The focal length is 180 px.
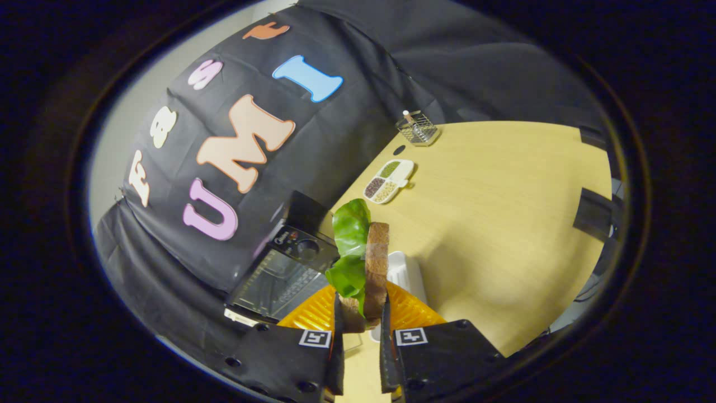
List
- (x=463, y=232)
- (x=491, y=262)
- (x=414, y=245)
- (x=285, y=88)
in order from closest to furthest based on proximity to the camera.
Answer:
1. (x=491, y=262)
2. (x=463, y=232)
3. (x=414, y=245)
4. (x=285, y=88)

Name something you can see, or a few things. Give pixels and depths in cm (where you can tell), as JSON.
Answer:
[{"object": "toaster oven", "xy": [286, 263]}, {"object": "wooden bench", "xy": [504, 212], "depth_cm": 19.9}, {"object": "sandwich", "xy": [376, 263], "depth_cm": 11.0}, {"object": "orange plate", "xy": [410, 313], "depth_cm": 8.4}]

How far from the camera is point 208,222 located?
0.635 m

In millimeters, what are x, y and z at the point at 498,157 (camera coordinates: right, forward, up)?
(249, 254, 109)

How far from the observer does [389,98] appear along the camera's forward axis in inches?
25.41

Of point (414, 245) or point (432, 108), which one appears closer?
point (414, 245)

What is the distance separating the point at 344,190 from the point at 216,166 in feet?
1.853

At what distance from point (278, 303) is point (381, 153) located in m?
0.696

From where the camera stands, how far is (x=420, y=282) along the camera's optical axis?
21.8 centimetres

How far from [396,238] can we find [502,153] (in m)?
0.280

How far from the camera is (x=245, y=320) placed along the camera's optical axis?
0.276 meters

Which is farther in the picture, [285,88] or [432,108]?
[432,108]

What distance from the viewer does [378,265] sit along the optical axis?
110mm

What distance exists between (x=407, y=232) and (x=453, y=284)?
0.491 feet

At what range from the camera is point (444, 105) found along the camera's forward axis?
725 mm

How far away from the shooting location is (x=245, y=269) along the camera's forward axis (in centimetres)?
25.3

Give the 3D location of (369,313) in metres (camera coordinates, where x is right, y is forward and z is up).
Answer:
(0.004, 0.095, -0.073)

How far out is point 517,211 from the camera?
0.182m
